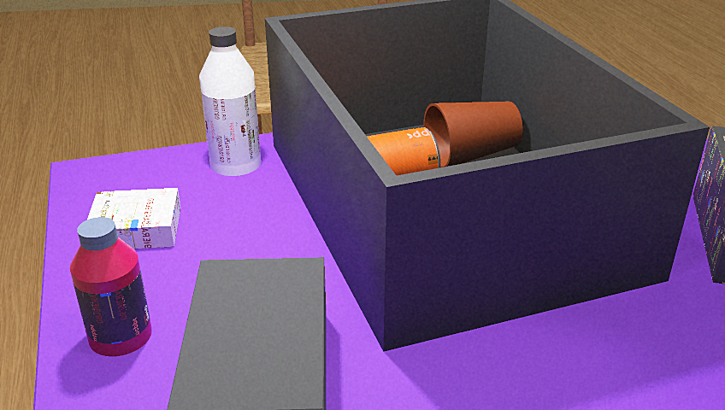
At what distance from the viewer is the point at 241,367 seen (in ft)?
1.885

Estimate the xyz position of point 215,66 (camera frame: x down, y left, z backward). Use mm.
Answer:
(-156, 165, -877)

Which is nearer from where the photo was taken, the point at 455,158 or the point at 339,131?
the point at 339,131

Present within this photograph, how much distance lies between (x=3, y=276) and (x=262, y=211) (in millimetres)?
1485

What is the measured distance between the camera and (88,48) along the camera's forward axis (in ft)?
11.322

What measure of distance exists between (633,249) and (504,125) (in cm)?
25.4

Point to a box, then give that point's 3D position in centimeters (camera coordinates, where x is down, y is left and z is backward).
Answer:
(141,215), at (1.1, 23.1, -81.9)

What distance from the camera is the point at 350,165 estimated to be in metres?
0.680

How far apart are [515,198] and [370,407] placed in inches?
8.16

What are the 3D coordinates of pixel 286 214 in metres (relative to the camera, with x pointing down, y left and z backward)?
(0.011, 0.084, -0.870)

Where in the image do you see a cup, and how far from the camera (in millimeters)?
(473, 129), 909 millimeters

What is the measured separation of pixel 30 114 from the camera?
2.896 meters

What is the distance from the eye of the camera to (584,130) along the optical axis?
838 millimetres

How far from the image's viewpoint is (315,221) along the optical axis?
85.3 cm

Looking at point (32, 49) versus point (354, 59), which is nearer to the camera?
point (354, 59)

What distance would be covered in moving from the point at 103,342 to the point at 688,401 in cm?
49.2

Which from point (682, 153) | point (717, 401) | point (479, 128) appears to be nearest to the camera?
point (717, 401)

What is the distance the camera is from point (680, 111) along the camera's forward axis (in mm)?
704

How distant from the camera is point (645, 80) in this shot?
315.5cm
